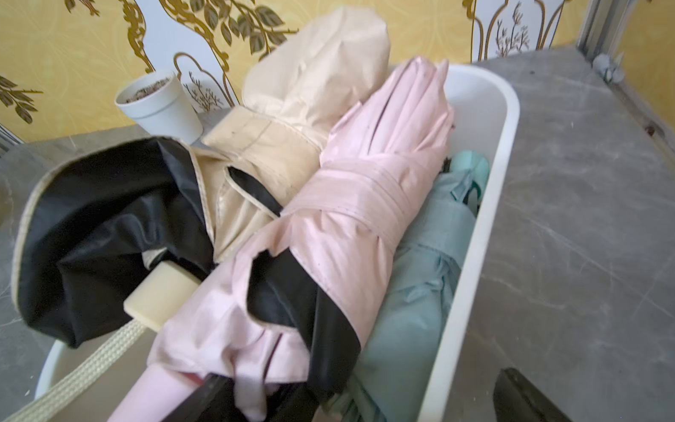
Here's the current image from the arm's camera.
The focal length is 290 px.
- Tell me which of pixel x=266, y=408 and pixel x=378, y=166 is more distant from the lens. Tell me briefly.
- pixel x=378, y=166
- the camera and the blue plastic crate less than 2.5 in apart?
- I don't see a blue plastic crate.
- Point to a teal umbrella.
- x=428, y=246
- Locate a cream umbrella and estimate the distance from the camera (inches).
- x=313, y=95, 6.0 in
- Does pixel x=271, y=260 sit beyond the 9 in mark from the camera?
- nope
